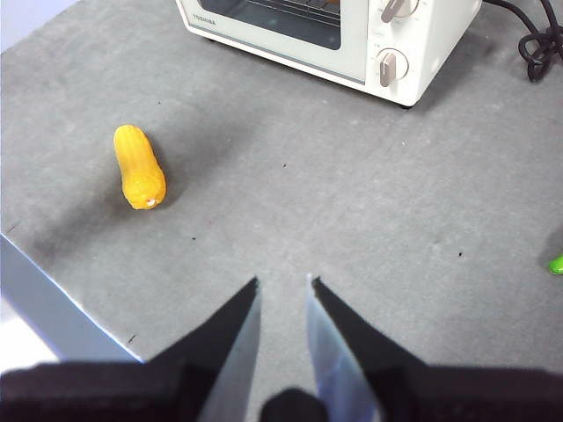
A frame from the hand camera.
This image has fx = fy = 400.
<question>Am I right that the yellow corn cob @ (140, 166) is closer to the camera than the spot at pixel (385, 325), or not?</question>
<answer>No.</answer>
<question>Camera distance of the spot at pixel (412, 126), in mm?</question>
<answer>Approx. 481 mm.</answer>
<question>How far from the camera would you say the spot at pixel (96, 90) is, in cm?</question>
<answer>Approx. 58.2 cm.</answer>
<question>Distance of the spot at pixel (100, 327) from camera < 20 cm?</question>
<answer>No.</answer>
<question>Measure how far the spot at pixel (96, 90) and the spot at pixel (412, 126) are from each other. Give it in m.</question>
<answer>Approx. 0.448 m.</answer>
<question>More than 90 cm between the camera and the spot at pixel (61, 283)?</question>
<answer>No.</answer>
